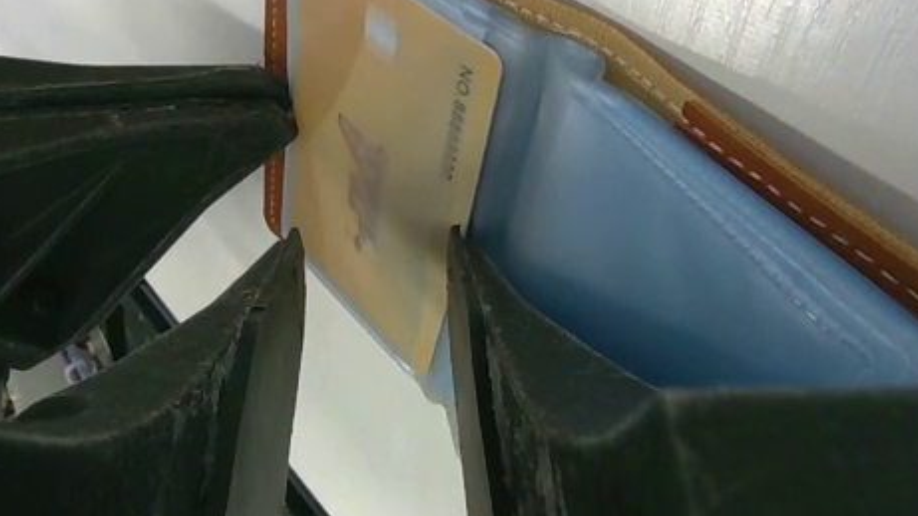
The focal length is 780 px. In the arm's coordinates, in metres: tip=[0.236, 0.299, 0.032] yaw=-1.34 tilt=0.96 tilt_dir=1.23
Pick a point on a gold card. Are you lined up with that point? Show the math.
Gold card: pixel (395, 90)
Going straight down, the gripper lands at: (412, 243)
Gap right in the image ≈ -0.003 m
Gap up in the image ≈ 0.031 m
Image right, in the arm's axes = (cos(yaw), sin(yaw)) = (cos(-1.34), sin(-1.34)) = (0.229, -0.973)
Image up, in the arm's axes = (-sin(yaw), cos(yaw)) = (0.973, 0.229)
Move = gap right × image right + gap up × image up = -0.003 × (0.229, -0.973) + 0.031 × (0.973, 0.229) = (0.029, 0.010) m
Target = tip + move = (0.236, 0.299) + (0.029, 0.010) = (0.265, 0.309) m
Length of the move = √(0.029² + 0.010²) = 0.031 m
Lined up (within 0.02 m)? 0.031 ≥ 0.02, so no
